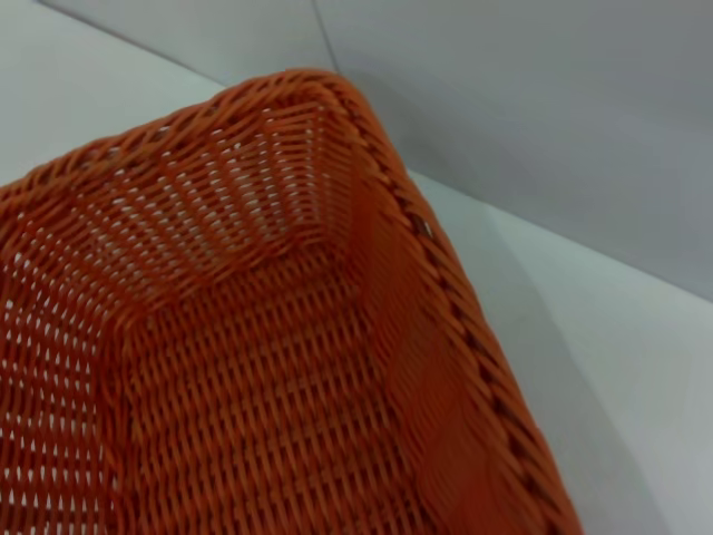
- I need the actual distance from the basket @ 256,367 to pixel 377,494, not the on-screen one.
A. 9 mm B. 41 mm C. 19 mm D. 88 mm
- D.
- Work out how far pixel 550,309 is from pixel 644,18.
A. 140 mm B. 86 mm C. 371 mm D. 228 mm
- A.
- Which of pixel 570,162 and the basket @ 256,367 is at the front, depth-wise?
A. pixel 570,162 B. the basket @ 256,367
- A.
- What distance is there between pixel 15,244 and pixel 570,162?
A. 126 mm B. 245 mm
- B.
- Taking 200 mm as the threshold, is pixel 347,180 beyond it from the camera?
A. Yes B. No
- A.
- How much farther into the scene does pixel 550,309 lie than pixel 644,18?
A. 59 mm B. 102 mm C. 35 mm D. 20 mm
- B.
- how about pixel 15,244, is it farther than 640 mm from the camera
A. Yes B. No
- B.
